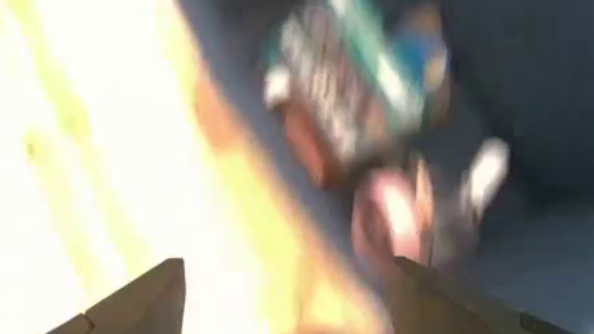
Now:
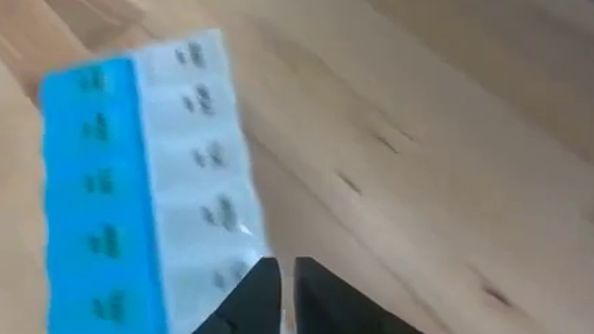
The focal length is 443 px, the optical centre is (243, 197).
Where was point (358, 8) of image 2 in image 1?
[203, 172]
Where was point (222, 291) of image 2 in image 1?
[84, 305]
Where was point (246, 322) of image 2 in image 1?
on the gripper
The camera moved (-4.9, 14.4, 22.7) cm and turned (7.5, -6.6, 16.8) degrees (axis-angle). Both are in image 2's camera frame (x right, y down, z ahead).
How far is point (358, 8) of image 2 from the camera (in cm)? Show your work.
Same point in image 1: (203, 172)
Lens distortion: small
Corrected for the turn = (203, 172) rotated by (-7.5, 6.6, -16.8) degrees = (256, 234)
Shift in y = 234 - 8 = 226 px
Pixels from centre = 234 - 197 = 37 px
Depth = (focal length * move down - pixels from centre * move ahead) / shift = (443 * 14.4 - 37 * 22.7) / 226 = (6379.2 - 839.9) / 226 = 5539.3 / 226 = 24.5 cm
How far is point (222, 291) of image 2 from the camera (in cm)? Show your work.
Same point in image 1: (84, 305)
Lens distortion: small
Corrected for the turn = (84, 305) rotated by (-7.5, 6.6, -16.8) degrees = (179, 399)
Shift in y = 399 - 291 = 108 px
Pixels from centre = 399 - 197 = 202 px
Depth = (focal length * move down - pixels from centre * move ahead) / shift = (443 * 14.4 - 202 * 22.7) / 108 = (6379.2 - 4585.4) / 108 = 1793.8 / 108 = 16.6 cm
